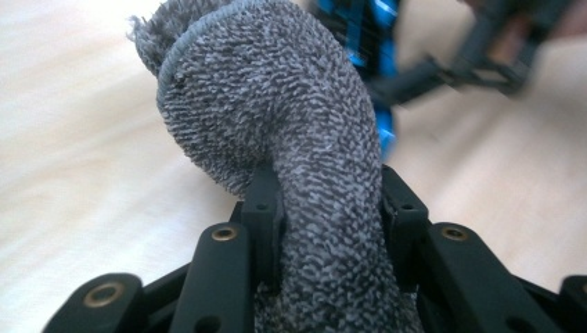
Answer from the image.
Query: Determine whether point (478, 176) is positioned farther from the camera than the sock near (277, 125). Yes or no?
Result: yes
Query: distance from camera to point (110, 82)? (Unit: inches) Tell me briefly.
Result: Approximately 7.1 inches.
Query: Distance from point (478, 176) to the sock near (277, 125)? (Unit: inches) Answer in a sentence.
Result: They're about 6.8 inches apart.
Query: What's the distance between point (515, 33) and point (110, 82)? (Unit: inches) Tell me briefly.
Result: Just about 8.4 inches.
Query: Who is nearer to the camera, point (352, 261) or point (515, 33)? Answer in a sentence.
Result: The closer one is point (352, 261).
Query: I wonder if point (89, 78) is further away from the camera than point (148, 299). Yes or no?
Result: yes
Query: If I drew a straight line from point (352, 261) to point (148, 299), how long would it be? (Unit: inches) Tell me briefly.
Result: roughly 1.6 inches
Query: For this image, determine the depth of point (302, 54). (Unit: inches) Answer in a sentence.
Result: The camera is 3.0 inches from point (302, 54).
